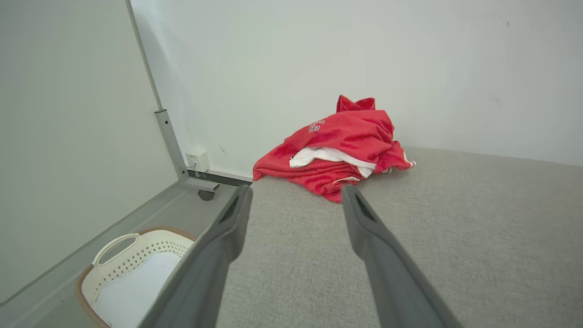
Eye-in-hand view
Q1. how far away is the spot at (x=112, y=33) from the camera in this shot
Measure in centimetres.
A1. 71.7

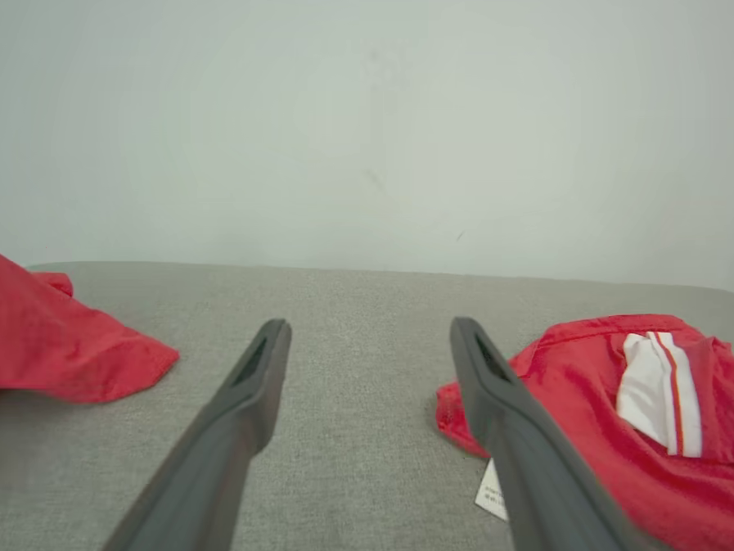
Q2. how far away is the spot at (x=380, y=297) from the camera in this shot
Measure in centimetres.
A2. 41.3

